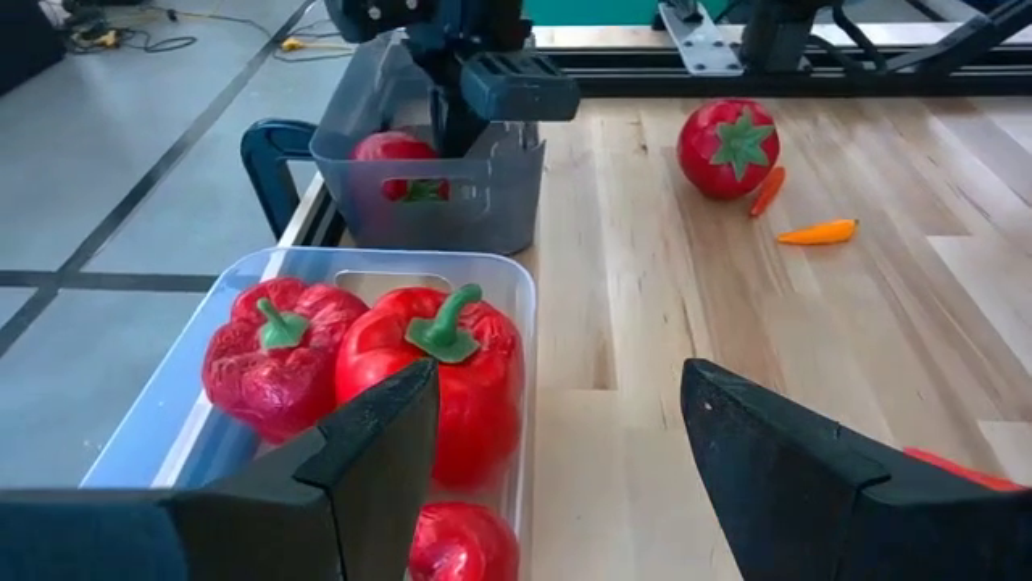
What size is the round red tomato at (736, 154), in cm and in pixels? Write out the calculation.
Physical size ≈ 6.7 cm
Edges: (694, 112), (762, 180)
Size in the image = √((762 - 694)² + (180 - 112)²) = 96 px
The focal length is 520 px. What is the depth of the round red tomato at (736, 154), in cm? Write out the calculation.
Distance = focal length × physical size / size in the image = 520 × 6.7 / 96 = 36.3 cm
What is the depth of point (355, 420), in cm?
7.4
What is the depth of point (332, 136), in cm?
33.7
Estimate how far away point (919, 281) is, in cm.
32.7
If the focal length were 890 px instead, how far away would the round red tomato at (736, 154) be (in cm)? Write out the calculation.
Distance = focal length × physical size / size in the image = 890 × 6.7 / 96 = 62.1 cm
